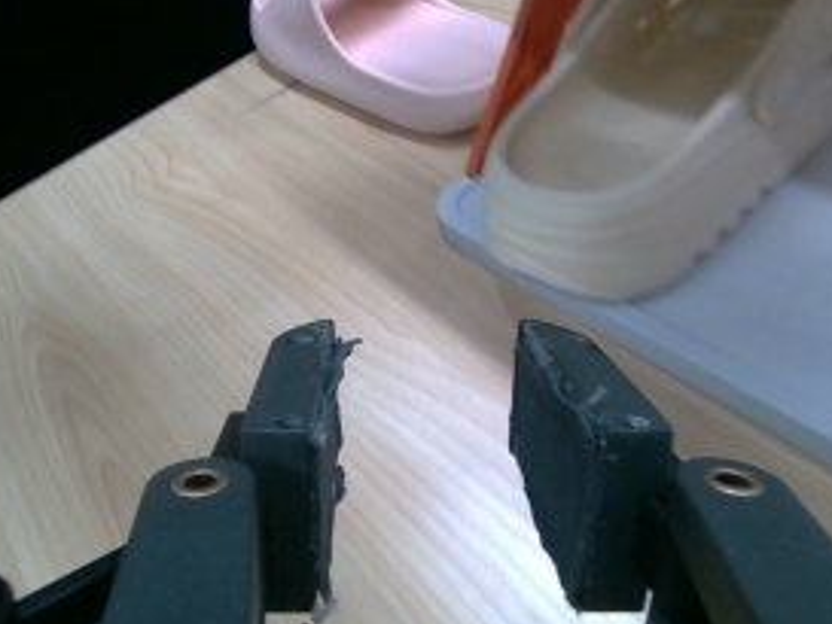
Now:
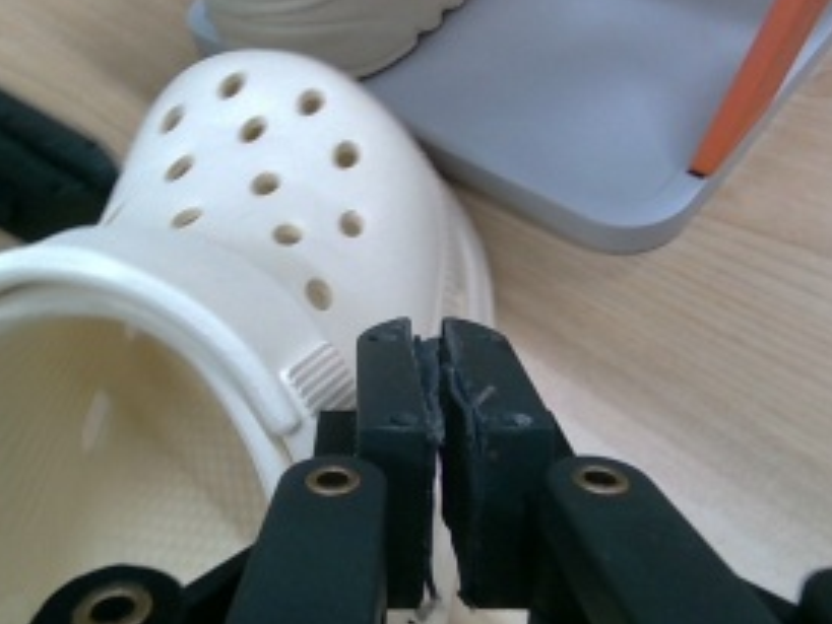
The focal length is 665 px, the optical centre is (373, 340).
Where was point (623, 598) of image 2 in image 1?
on the gripper
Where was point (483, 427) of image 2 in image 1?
on the gripper
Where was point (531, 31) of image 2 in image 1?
[819, 263]
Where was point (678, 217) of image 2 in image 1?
out of view
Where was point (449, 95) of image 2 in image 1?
[736, 325]
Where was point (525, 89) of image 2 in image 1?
[825, 329]
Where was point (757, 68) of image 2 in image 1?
out of view
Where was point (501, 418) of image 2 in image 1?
on the gripper
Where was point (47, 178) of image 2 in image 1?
moved
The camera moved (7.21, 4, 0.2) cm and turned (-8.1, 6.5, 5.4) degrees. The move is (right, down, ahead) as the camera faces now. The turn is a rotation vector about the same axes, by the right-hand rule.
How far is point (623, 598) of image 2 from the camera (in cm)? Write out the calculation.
In image 1: it moves with the camera, so can't triangulate
Depth: about 5.5 cm
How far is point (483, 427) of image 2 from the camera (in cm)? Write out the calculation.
In image 1: it moves with the camera, so can't triangulate
Depth: about 7.8 cm
